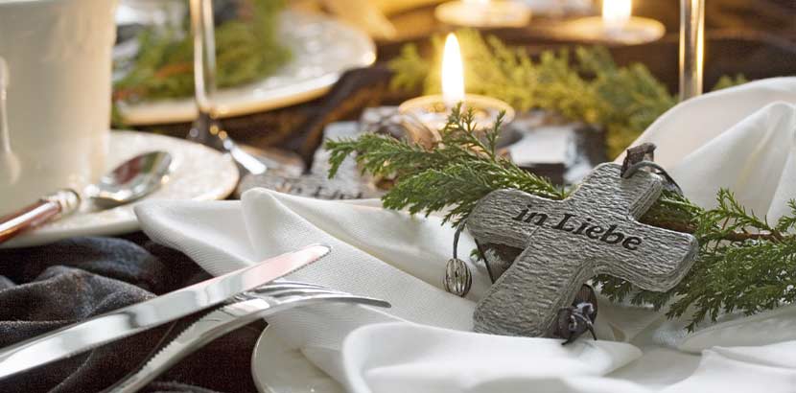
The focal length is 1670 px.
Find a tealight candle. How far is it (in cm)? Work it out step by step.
Location: (454, 96)
Edge pixels: (401, 104), (513, 109)
Apparent size = sqrt((513 - 401)**2 + (109 - 104)**2) = 112 px
Actual size ~ 4.2 cm
Distance = focal length * actual size / apparent size = 1670 * 4.2 / 112 = 62.6 cm
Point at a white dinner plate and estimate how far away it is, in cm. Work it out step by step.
Location: (282, 85)
Edge pixels: (130, 124), (368, 37)
Apparent size = sqrt((368 - 130)**2 + (124 - 37)**2) = 253 px
Actual size ~ 11.6 cm
Distance = focal length * actual size / apparent size = 1670 * 11.6 / 253 = 76.6 cm
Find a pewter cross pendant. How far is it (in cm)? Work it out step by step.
Location: (574, 247)
Edge pixels: (479, 303), (691, 236)
Apparent size = sqrt((691 - 479)**2 + (303 - 236)**2) = 222 px
Actual size ~ 6.1 cm
Distance = focal length * actual size / apparent size = 1670 * 6.1 / 222 = 45.9 cm
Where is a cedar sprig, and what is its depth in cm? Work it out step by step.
Location: (550, 83)
Edge pixels: (395, 57), (743, 80)
Apparent size = sqrt((743 - 395)**2 + (80 - 57)**2) = 349 px
Actual size ~ 14.4 cm
Distance = focal length * actual size / apparent size = 1670 * 14.4 / 349 = 68.9 cm
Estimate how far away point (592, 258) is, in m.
0.453
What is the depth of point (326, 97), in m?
0.738
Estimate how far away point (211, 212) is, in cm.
49.9
